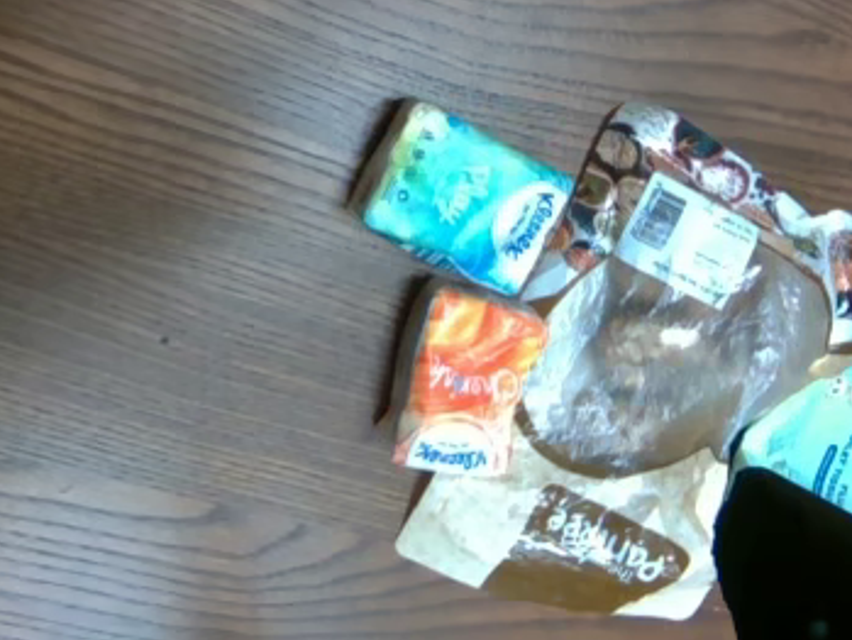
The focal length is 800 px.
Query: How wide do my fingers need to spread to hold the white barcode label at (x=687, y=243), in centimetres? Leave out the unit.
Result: 5.0
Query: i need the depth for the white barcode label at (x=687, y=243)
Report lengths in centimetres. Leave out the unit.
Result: 32.6
